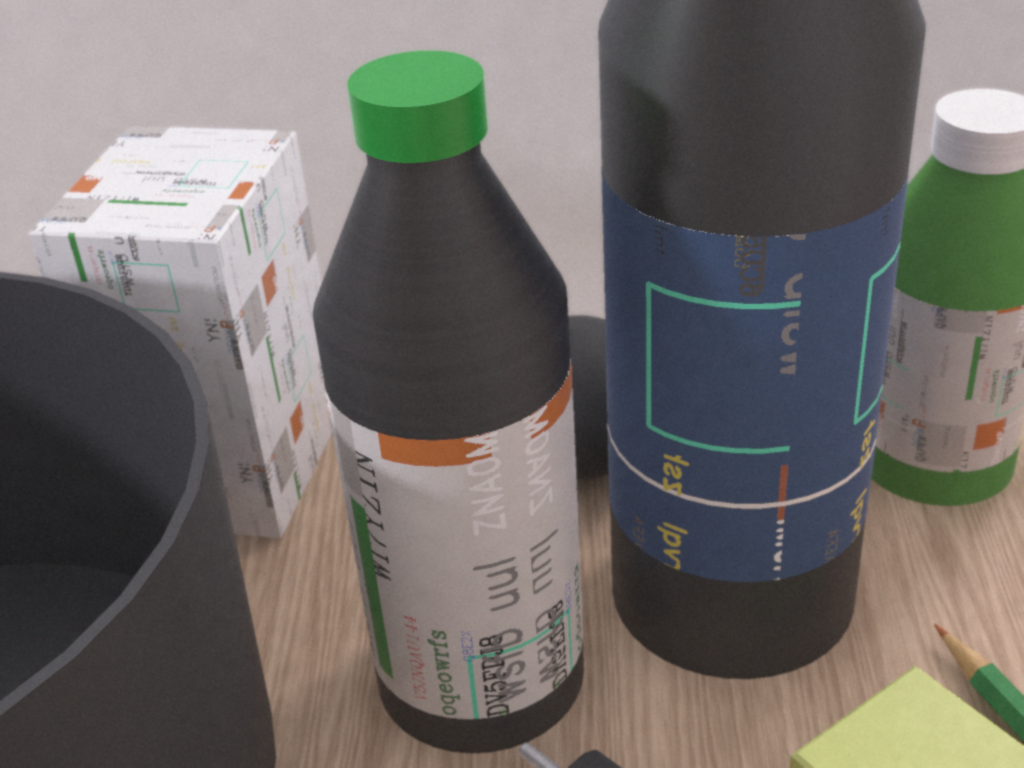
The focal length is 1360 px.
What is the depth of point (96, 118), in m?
0.692
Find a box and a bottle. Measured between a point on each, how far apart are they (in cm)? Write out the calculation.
Box: pixel (213, 289), depth ≈ 40.3 cm
Bottle: pixel (958, 311), depth ≈ 41.0 cm
Difference in the image plane ≈ 22.3 cm
Depth difference = 41.0 - 40.3 = 0.7 cm
Total distance = √(difference in the image plane² + depth difference²) = √(22.3² + 0.7²) = 22.3 cm
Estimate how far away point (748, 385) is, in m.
0.337
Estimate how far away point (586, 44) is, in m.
0.661
